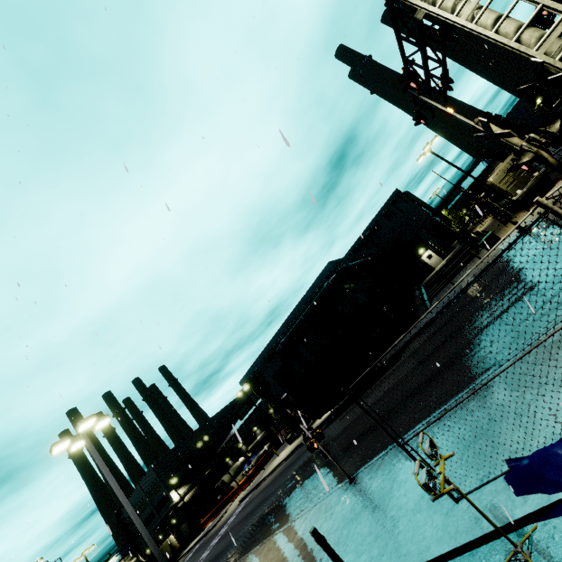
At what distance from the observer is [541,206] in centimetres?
461

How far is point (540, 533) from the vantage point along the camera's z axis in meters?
4.33

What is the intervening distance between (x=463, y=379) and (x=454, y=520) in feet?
20.8

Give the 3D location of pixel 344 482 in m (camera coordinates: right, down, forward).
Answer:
(2.68, 8.40, 12.10)

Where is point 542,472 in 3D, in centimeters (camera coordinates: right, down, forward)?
(424, 310, 466)

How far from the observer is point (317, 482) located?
1655 cm

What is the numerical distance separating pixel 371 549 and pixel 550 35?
12.3m

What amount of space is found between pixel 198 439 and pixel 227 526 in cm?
3573

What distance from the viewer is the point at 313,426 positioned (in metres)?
33.9

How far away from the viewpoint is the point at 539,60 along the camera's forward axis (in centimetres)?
568

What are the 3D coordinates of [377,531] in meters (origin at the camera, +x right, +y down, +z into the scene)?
(2.52, 6.54, 7.56)

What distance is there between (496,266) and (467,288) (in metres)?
2.68

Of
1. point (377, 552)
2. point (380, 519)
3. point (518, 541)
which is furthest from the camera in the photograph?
point (380, 519)

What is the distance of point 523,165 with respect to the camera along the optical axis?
26.1 feet

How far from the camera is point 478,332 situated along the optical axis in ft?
43.3

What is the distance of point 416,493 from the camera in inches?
291

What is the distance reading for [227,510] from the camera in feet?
148

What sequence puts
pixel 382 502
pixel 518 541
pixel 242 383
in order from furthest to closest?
pixel 242 383 → pixel 382 502 → pixel 518 541

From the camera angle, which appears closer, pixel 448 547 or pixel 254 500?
pixel 448 547

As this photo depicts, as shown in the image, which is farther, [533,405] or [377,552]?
[377,552]

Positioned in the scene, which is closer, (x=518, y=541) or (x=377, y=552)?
(x=518, y=541)

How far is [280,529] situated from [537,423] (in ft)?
45.5

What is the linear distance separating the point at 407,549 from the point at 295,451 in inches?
1176
